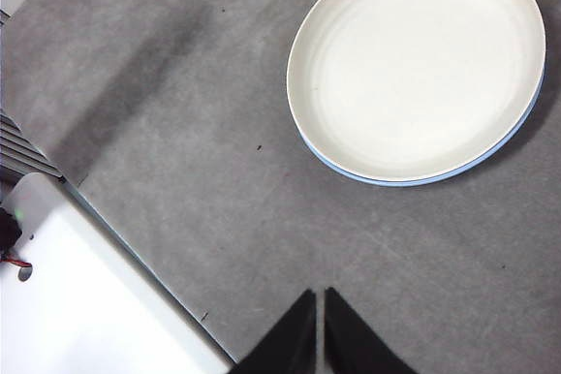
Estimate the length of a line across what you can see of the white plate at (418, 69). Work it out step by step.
Actual size ≈ 20.3 cm
Opposite edges: (286, 77), (543, 77)
Size in the image = 543 - 286 = 257 px
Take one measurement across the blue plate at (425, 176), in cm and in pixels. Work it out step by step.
Actual size ≈ 20.3 cm
Opposite edges: (286, 77), (543, 77)
Size in the image = 543 - 286 = 257 px
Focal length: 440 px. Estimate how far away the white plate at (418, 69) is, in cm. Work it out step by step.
Distance from the camera = focal length × actual size / size in the image = 440 × 20.3 / 257 = 34.8 cm
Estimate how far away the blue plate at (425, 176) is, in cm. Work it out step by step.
Distance from the camera = focal length × actual size / size in the image = 440 × 20.3 / 257 = 34.8 cm
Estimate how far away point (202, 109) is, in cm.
44.7
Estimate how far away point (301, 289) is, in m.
0.353
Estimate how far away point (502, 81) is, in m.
0.336
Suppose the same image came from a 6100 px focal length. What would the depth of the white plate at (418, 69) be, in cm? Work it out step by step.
Distance from the camera = focal length × actual size / size in the image = 6100 × 20.3 / 257 = 481.8 cm
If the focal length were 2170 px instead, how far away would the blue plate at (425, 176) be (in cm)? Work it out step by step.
Distance from the camera = focal length × actual size / size in the image = 2170 × 20.3 / 257 = 171.4 cm
